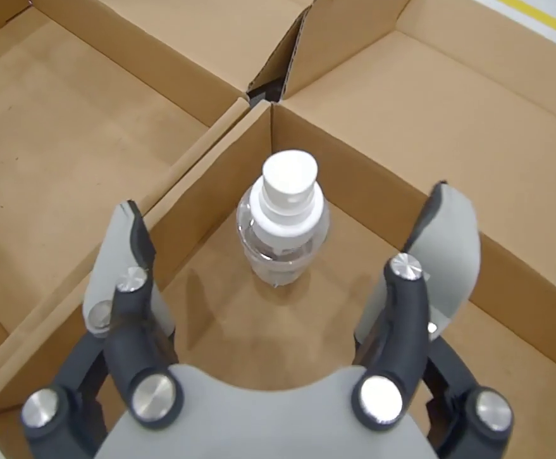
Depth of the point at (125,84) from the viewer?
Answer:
10.1 inches
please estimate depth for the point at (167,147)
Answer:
9.4 inches
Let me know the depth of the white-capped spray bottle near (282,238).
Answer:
4.2 inches
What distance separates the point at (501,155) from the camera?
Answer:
7.7 inches
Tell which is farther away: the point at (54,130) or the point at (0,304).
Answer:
The point at (54,130)
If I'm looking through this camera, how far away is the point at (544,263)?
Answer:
6.0 inches
